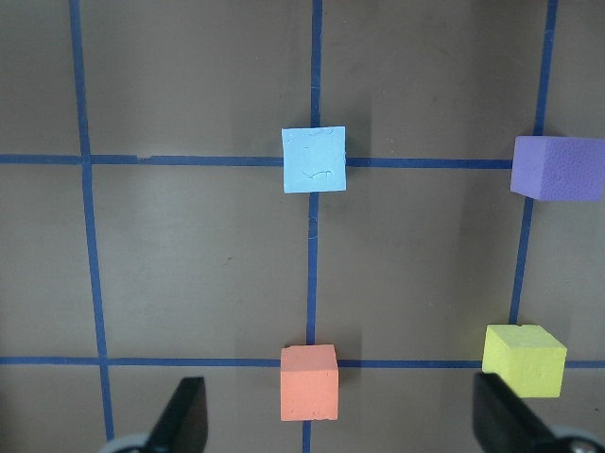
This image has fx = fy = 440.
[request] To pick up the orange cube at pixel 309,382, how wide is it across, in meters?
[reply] 0.062
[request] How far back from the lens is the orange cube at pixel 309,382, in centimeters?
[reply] 46.6
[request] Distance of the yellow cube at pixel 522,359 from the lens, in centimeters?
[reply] 46.2
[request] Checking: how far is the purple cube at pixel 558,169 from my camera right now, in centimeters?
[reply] 41.5
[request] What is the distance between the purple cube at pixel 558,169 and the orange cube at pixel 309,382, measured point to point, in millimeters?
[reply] 325
